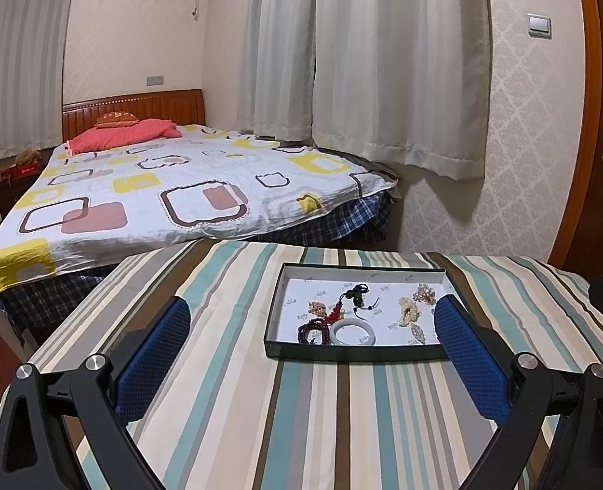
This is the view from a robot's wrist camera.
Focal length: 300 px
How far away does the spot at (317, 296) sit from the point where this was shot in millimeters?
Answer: Its depth is about 527mm.
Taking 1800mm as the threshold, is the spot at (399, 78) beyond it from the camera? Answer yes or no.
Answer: no
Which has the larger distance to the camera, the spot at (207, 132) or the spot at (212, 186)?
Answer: The spot at (207, 132).
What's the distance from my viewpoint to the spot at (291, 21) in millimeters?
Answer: Close to 1201mm.
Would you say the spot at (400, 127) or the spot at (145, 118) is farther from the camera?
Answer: The farther one is the spot at (145, 118).
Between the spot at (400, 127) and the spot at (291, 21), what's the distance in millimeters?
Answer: They're about 830mm apart.
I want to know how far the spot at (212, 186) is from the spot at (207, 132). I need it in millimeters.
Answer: They're about 1484mm apart.
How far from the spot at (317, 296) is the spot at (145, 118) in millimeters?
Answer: They're about 2494mm apart.
